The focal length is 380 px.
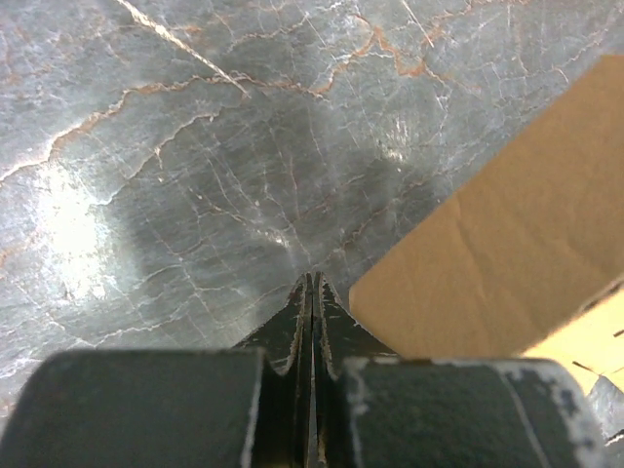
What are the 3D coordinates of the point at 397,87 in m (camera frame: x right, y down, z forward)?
(0.035, -0.065, 0.168)

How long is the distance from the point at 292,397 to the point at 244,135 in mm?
117

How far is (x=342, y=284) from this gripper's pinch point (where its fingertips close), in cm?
3.2

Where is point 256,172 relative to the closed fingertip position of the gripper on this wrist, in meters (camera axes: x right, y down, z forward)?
(-0.022, -0.044, 0.001)

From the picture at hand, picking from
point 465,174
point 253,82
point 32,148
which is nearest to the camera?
point 32,148

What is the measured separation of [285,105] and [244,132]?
0.02m

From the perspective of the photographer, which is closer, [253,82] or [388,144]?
[253,82]

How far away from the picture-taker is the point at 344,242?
17.3 centimetres

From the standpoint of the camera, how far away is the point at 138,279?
0.14m

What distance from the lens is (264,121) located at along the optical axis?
0.484 ft

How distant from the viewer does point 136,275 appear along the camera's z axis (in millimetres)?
140

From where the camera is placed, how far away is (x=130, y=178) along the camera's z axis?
13.3 cm

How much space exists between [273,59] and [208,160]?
0.149ft

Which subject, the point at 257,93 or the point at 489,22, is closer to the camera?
the point at 257,93

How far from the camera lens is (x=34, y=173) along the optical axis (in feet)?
0.40

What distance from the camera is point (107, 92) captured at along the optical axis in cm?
12.5

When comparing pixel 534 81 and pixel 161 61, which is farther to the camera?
pixel 534 81

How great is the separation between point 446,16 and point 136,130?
0.14 m

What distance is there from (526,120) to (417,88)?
0.07m

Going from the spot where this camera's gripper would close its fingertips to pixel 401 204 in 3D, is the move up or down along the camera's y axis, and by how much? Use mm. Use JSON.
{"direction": "up", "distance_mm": 34}

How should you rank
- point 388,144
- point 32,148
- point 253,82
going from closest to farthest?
1. point 32,148
2. point 253,82
3. point 388,144

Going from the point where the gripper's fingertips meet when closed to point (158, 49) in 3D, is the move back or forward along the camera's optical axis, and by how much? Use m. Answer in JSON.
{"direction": "back", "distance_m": 0.021}

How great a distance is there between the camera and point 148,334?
14.6 cm

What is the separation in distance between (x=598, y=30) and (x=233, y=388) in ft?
0.91

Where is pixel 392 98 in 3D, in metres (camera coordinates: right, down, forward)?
(0.033, -0.060, 0.169)

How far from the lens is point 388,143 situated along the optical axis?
172 millimetres

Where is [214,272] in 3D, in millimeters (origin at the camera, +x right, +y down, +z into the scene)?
(-41, 15, 152)
